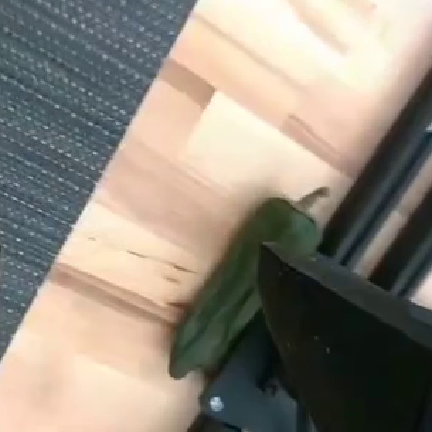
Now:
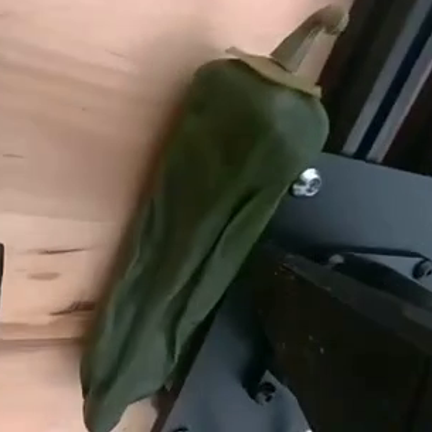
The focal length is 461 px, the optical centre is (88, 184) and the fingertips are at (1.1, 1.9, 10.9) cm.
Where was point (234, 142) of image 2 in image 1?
[275, 230]
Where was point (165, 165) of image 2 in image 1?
[243, 239]
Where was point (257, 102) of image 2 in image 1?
[288, 215]
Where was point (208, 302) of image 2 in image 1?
[247, 315]
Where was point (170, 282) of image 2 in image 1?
[228, 299]
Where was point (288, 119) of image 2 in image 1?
[302, 227]
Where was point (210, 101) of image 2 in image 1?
[268, 212]
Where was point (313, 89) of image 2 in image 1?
[316, 219]
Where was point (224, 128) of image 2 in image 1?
[272, 223]
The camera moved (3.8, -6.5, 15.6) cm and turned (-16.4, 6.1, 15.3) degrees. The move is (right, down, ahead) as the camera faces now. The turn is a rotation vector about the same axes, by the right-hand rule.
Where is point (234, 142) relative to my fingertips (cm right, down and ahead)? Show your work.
In image 1: (275, 230)
Lens distortion: small
With the camera's turn undone = (275, 230) rotated by (16.4, -6.1, -15.3) degrees = (212, 55)
Parallax in y = 55 - 142 = -87 px
Pixels from centre = 55 - 184 = -129 px
Depth = (focal length * move down - pixels from centre * move ahead) / parallax = (461 * (-6.5) - (-129) * 15.6) / (-87) = (-2996.5 - (-2012.4)) / (-87) = -984.1 / (-87) = 11.3 cm
Right of the camera = (x - centre x) * depth / focal length = (234 - 88) * 11.3 / 461 = 3.6 cm
Down from the camera = (y - centre y) * depth / focal length = (142 - 184) * 11.3 / 461 = -1.0 cm
From the fingertips = (right, down, depth) - fingertips = (3.6, -1.0, 11.3) - (1.1, 1.9, 10.9) = (2.5, -2.9, 0.4) cm
Between the fingers? no
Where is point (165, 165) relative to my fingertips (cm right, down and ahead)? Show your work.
In image 1: (243, 239)
Lens distortion: small
With the camera's turn undone = (243, 239) rotated by (16.4, -6.1, -15.3) degrees = (184, 72)
Parallax in y = 72 - 165 = -93 px
Pixels from centre = 72 - 184 = -112 px
Depth = (focal length * move down - pixels from centre * move ahead) / parallax = (461 * (-6.5) - (-112) * 15.6) / (-93) = (-2996.5 - (-1747.2)) / (-93) = -1249.3 / (-93) = 13.4 cm
Right of the camera = (x - centre x) * depth / focal length = (165 - 88) * 13.4 / 461 = 2.2 cm
Down from the camera = (y - centre y) * depth / focal length = (165 - 184) * 13.4 / 461 = -0.6 cm
From the fingertips = (right, down, depth) - fingertips = (2.2, -0.6, 13.4) - (1.1, 1.9, 10.9) = (1.1, -2.5, 2.5) cm
Between the fingers? no
